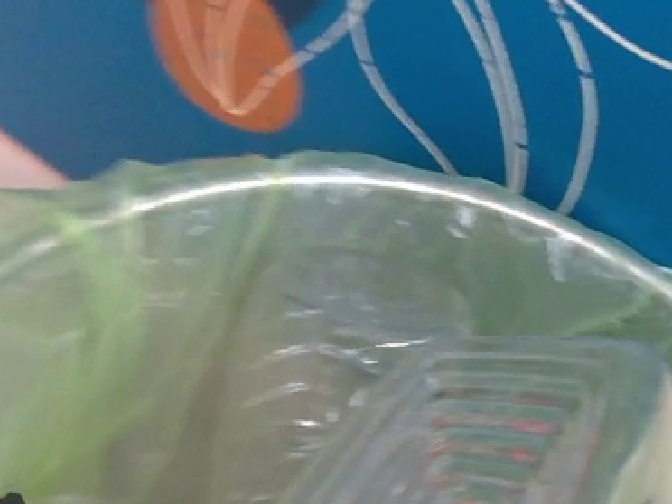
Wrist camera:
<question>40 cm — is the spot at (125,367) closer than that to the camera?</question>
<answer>Yes.</answer>
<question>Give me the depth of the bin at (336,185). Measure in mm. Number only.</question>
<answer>186</answer>
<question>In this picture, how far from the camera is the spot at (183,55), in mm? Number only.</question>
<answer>248</answer>
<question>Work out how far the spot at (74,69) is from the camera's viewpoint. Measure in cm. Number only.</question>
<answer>29.1</answer>
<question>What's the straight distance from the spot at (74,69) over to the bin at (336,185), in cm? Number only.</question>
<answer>15.8</answer>
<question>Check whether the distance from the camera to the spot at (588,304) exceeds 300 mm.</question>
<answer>No.</answer>
